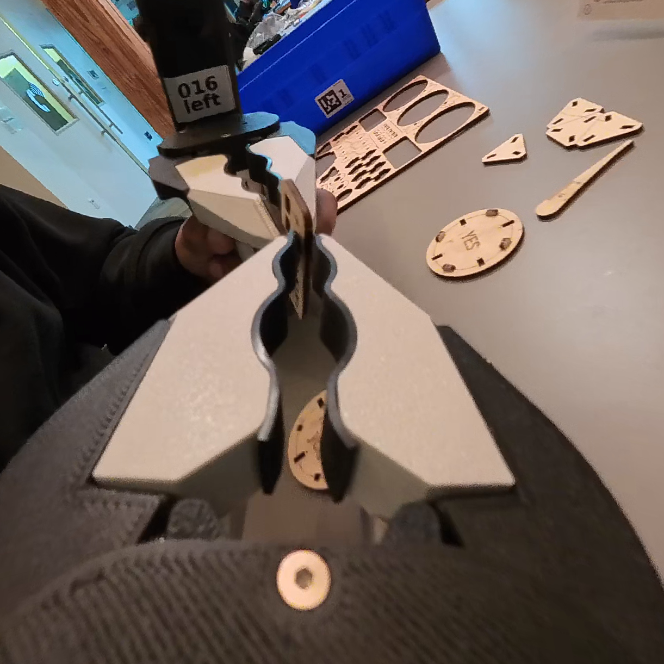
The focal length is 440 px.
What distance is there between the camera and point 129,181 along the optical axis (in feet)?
15.144

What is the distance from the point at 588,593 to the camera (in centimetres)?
5.9

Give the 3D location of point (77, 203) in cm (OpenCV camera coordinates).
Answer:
(-236.0, -121.0, 377.3)

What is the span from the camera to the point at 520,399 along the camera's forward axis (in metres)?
0.082

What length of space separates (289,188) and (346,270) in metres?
0.049

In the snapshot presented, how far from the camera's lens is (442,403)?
0.262 feet

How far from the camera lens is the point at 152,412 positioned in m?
0.075

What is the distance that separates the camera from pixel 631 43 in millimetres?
283

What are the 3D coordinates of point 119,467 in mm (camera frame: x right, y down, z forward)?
(-32, 20, 67)

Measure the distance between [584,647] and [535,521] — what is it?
1.5 cm

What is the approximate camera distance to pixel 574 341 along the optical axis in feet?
0.587

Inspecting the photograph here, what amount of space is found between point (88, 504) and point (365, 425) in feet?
0.139

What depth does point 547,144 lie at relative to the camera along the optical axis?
26.5cm

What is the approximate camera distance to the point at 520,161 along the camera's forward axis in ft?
0.885

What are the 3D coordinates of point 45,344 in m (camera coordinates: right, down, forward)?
(-0.212, 0.006, 0.313)
